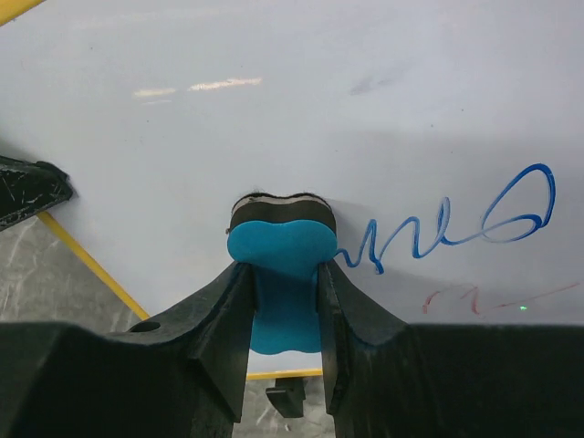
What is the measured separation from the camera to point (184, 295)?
0.572 feet

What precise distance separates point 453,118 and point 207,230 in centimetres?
10.3

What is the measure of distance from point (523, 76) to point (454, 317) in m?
0.105

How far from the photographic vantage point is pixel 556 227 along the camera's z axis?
0.411 feet

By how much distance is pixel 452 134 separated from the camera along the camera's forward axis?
0.363 feet

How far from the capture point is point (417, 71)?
3.98 inches

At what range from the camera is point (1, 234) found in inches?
12.94

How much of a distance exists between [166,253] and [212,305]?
78 mm

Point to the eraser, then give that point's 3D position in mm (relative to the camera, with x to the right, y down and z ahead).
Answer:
[281,246], at (-6, 10, 122)

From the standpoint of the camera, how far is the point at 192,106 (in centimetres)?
12.0

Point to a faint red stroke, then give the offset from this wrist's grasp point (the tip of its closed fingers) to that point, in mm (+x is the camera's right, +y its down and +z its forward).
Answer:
(475, 303), offset (82, 19, 5)

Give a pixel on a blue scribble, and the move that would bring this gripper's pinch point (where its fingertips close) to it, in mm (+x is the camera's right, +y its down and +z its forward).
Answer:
(446, 240), offset (60, -10, -16)

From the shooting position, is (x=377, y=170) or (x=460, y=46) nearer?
(x=460, y=46)

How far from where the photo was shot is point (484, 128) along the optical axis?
0.109m

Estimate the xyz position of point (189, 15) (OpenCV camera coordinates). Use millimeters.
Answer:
(-31, -58, 102)

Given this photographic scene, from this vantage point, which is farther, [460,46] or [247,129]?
[247,129]

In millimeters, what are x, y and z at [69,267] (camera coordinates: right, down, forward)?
(-195, 43, 302)

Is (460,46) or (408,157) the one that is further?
(408,157)

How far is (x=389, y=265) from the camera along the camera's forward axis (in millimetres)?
145
